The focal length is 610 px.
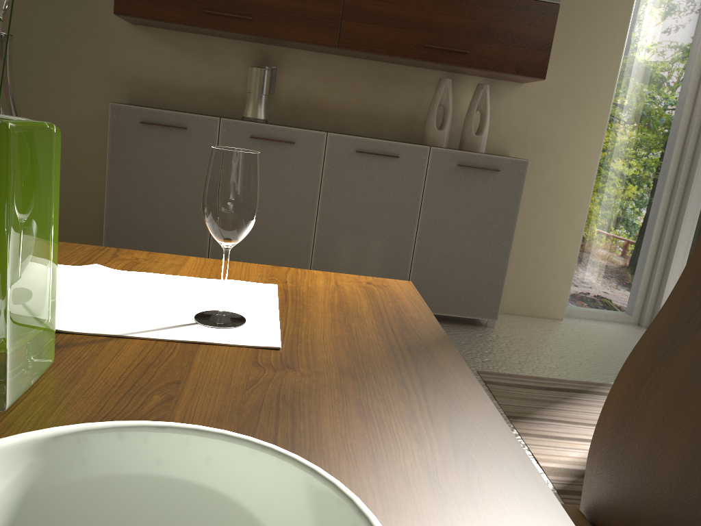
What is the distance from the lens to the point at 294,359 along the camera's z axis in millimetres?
740

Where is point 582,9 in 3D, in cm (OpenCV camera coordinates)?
(138, -151, 361)

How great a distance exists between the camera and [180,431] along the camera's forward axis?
1.09 feet

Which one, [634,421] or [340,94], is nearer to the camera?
[634,421]

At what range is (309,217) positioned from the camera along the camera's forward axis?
3.42m

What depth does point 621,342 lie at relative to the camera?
3744 millimetres

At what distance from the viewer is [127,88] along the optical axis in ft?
11.5

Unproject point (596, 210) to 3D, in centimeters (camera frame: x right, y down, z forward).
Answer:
(163, -35, 402)

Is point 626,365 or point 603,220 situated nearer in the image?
point 626,365

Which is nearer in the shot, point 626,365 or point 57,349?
point 57,349

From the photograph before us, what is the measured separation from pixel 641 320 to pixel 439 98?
2136mm

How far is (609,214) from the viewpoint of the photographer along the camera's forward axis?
4038mm

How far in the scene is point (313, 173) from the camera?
337 cm

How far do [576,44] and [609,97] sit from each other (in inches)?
15.4

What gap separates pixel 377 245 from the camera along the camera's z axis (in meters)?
3.49

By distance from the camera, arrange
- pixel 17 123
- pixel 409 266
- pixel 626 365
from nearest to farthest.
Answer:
pixel 17 123 < pixel 626 365 < pixel 409 266

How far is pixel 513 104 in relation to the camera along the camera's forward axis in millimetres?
3702

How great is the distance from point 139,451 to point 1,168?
28cm

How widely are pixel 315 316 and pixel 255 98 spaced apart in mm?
2679

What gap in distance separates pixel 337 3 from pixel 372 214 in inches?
44.5

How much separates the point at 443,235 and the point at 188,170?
148cm

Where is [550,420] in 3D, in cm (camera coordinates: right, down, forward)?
(83, 65, 251)

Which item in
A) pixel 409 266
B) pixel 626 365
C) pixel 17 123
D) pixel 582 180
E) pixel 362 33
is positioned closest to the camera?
pixel 17 123
